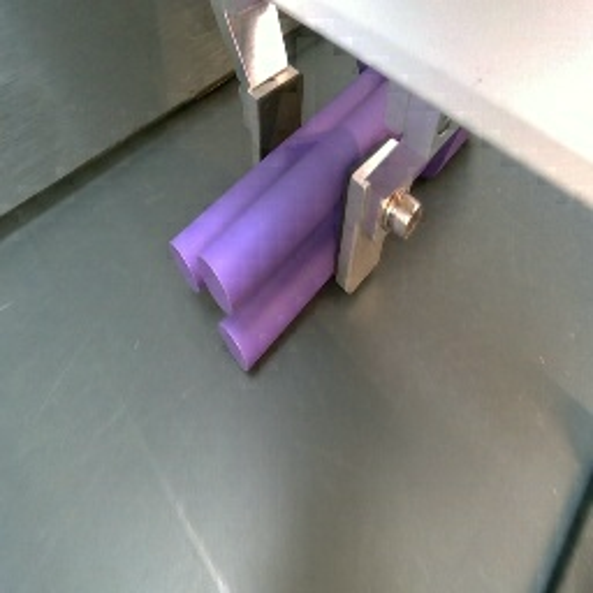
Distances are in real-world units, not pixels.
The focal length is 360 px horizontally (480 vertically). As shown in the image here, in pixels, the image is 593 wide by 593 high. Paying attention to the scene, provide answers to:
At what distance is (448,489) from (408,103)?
8.9 centimetres

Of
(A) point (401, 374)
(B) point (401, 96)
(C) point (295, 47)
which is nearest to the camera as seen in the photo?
(B) point (401, 96)

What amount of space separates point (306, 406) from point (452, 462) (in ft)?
0.16

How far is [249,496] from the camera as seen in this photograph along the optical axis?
11.2cm

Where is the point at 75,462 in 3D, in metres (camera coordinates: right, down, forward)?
(-0.070, 0.040, 0.117)

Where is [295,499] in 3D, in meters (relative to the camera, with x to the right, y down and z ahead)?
(0.002, 0.046, 0.111)

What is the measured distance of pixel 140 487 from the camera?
0.11m

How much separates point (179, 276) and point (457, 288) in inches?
4.43

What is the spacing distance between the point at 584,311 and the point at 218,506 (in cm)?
14.6

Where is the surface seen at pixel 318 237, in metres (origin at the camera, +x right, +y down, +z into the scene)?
(0.011, -0.017, 0.134)

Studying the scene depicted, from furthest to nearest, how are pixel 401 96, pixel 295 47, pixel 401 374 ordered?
pixel 295 47 > pixel 401 374 > pixel 401 96

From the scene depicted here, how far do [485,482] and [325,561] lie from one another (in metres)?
0.05

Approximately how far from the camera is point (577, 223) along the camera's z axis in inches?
6.25

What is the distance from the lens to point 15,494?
11.3 centimetres

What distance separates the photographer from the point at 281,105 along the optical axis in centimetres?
14.5

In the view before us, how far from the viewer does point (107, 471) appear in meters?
0.12

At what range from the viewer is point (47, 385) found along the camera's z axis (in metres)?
0.13

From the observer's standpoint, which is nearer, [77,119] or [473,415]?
[473,415]

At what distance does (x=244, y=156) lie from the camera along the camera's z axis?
0.18 meters

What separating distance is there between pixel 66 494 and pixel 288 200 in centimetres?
9.9

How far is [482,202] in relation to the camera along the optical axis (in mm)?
165

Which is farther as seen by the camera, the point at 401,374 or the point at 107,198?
the point at 107,198
